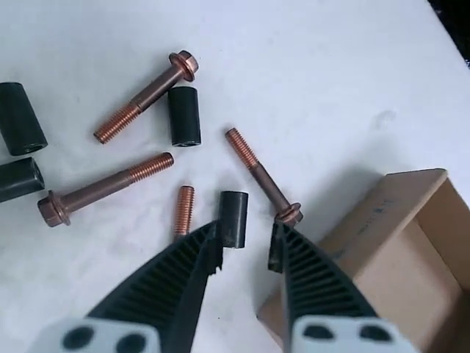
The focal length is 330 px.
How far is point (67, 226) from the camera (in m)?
0.179
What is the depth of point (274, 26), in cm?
23.6
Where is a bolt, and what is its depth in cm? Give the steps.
Location: (263, 176)
Edges: (226, 138), (297, 222)
Apparent size = sqrt((297 - 226)**2 + (222 - 138)**2) = 110 px
Physical size ~ 7.2 cm
Distance from the camera = focal length * physical size / apparent size = 330 * 7.2 / 110 = 21.6 cm
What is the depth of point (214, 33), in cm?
21.9
